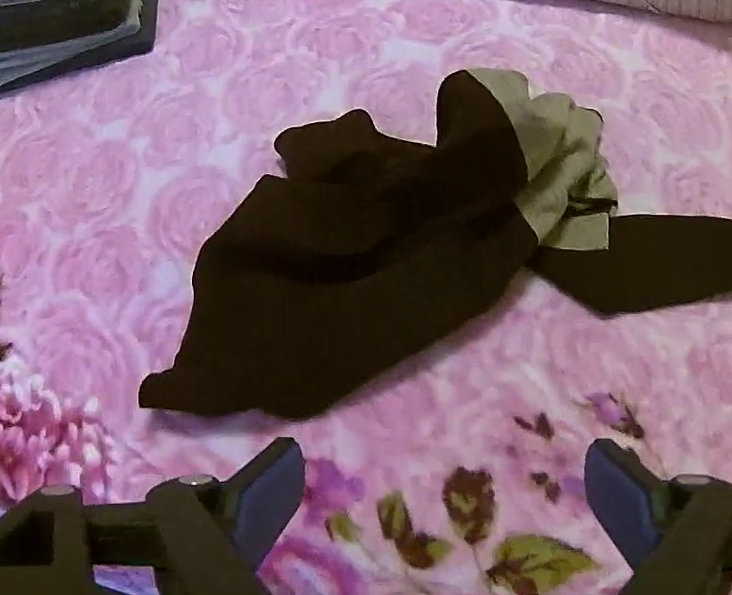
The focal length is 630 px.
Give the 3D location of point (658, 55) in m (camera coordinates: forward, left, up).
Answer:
(0.732, -0.371, 0.320)

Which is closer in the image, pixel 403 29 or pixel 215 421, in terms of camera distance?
pixel 215 421

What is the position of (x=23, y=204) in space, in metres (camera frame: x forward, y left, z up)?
(0.656, 0.394, 0.106)

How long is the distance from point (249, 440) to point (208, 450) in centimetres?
3.5

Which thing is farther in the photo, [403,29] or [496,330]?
[403,29]

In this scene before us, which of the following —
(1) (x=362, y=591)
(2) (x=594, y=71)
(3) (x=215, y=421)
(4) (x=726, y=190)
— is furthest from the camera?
(2) (x=594, y=71)

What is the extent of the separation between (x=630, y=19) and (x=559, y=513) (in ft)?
2.199

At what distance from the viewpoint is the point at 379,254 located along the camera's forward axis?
0.539 meters

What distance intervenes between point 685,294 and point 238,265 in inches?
15.79

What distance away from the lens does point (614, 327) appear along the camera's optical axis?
52.9 centimetres

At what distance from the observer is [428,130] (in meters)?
0.676

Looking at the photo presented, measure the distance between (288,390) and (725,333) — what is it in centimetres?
38.8

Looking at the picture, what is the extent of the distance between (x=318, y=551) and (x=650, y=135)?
556 millimetres

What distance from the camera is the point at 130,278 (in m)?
0.587

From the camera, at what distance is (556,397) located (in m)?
0.498

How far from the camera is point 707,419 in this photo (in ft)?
1.555

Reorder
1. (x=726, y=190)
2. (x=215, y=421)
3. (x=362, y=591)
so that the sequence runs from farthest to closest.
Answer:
1. (x=726, y=190)
2. (x=215, y=421)
3. (x=362, y=591)

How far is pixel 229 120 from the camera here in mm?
703

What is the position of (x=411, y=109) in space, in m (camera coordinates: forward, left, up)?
(0.694, -0.047, 0.209)

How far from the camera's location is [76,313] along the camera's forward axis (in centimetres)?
56.8

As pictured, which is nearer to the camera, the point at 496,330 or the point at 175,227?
the point at 496,330

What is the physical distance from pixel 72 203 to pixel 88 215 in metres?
0.032

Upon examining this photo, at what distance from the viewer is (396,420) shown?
0.497 m
